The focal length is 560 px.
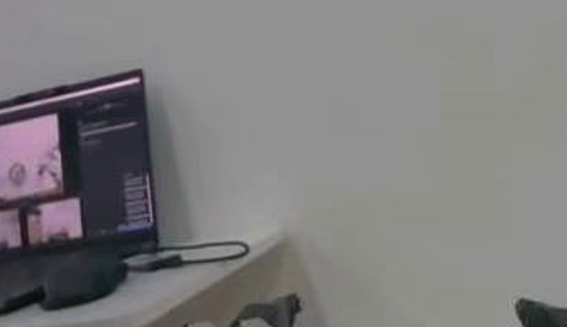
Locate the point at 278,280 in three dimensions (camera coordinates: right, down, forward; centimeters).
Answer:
(-0.4, 16.8, 81.5)

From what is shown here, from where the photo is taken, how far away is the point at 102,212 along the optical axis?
2.823 feet

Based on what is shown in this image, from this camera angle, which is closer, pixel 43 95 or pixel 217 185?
pixel 217 185

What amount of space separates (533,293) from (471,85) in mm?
282

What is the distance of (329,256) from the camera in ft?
2.564

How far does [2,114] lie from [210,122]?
0.340 m

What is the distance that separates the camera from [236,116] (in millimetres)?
824

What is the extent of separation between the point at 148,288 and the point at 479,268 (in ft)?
1.327

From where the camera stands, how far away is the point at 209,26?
0.834 meters

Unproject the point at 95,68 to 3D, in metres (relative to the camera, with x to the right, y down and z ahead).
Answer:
(-0.278, -0.144, 0.913)

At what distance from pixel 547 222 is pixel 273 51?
43.7cm

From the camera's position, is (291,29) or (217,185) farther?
(217,185)

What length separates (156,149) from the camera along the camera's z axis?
0.878m

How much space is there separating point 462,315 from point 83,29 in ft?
2.307

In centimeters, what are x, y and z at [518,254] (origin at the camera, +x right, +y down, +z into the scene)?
(30.3, 11.8, 67.6)

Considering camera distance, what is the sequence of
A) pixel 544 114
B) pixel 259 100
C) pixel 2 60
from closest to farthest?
1. pixel 544 114
2. pixel 259 100
3. pixel 2 60

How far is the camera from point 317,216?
784mm

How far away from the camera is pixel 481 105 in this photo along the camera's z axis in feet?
2.247

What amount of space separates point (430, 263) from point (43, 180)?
0.587 meters

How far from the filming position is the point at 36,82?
3.143 feet

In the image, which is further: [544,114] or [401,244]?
[401,244]

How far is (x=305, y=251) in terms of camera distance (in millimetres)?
795

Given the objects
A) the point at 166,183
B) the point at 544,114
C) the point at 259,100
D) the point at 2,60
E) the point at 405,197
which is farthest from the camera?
the point at 2,60
